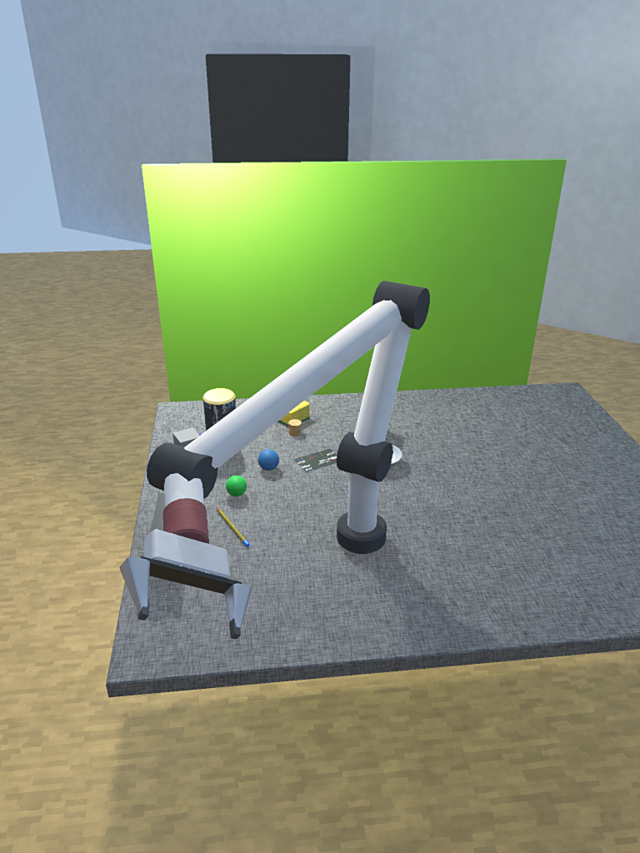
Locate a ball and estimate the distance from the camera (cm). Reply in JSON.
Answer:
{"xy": [236, 486], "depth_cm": 127.7}

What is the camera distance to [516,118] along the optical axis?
3864mm

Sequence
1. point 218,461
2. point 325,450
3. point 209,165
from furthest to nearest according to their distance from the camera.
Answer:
point 209,165 → point 325,450 → point 218,461

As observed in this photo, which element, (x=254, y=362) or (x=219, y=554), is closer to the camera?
(x=219, y=554)

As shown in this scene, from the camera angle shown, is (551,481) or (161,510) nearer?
(161,510)

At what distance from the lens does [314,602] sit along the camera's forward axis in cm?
106.4

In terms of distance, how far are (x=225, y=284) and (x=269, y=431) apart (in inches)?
20.13

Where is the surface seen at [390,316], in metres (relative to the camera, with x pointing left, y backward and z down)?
(-0.107, -1.043, -0.168)

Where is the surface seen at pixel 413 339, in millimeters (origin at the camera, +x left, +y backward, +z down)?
(-268, -1956, -249)

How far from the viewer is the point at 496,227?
181.9 cm

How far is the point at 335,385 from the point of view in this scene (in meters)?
2.001

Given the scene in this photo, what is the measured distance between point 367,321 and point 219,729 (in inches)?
50.55

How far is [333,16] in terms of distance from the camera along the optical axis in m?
4.152

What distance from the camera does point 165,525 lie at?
2.793 ft

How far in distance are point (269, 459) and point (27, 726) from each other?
1099 mm

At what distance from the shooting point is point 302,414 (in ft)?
5.032

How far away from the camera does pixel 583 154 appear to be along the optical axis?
3.762 metres

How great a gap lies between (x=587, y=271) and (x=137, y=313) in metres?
2.775

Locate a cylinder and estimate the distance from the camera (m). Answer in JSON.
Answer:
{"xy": [295, 427], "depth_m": 1.481}
